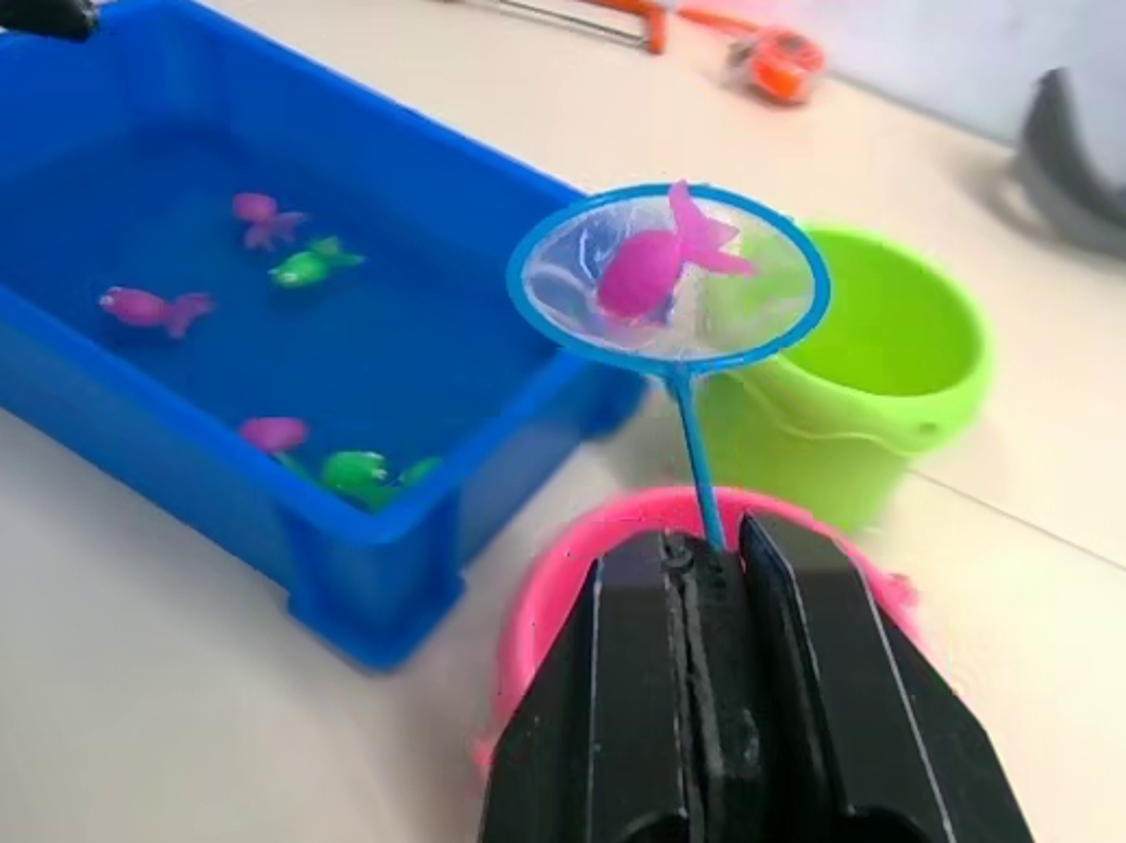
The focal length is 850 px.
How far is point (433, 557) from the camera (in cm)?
29.2
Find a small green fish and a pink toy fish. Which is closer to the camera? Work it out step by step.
Small green fish: at (305, 270), depth ~ 38.5 cm
Pink toy fish: at (642, 272), depth ~ 20.5 cm
Depths: 20.5 < 38.5
Closer: pink toy fish
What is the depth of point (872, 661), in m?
0.066
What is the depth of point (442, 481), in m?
0.270
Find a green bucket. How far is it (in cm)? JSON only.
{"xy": [820, 424], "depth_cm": 31.8}
